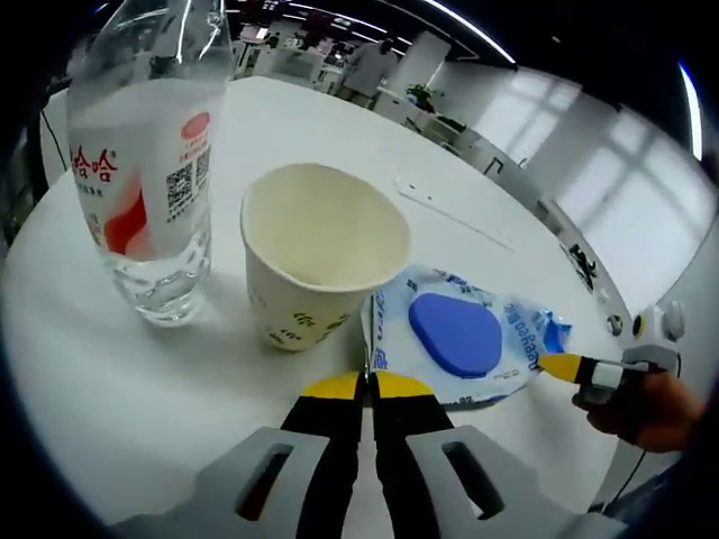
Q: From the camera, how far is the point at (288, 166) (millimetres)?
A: 94
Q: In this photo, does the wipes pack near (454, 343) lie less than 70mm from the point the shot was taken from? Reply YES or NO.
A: NO.
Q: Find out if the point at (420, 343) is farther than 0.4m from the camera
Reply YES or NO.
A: NO.
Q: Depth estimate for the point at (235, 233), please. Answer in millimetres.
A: 161
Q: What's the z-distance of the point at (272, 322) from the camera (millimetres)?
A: 93
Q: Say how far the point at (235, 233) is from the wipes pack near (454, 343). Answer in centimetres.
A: 18
